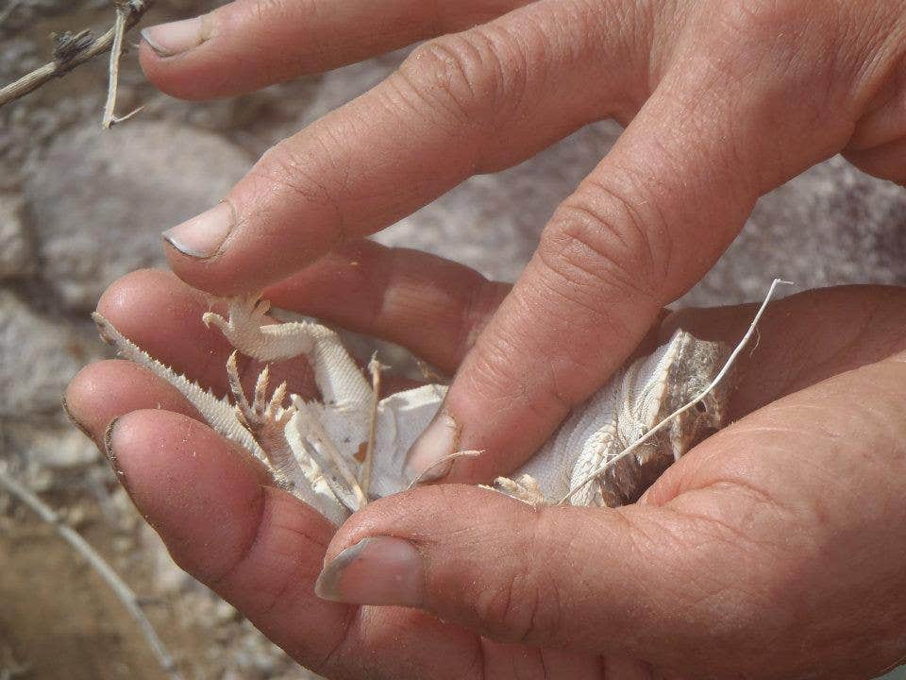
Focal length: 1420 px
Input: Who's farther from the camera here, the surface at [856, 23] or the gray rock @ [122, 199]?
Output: It would be the gray rock @ [122, 199].
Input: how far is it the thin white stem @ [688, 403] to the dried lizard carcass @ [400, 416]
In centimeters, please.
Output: They're about 5.3 cm apart.
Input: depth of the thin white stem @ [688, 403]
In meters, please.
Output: It's about 0.224 m away.
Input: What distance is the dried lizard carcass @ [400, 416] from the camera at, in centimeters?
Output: Around 25.0 cm.
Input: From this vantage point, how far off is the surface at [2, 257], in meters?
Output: About 0.320 m from the camera.
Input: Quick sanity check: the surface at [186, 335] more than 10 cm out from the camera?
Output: yep
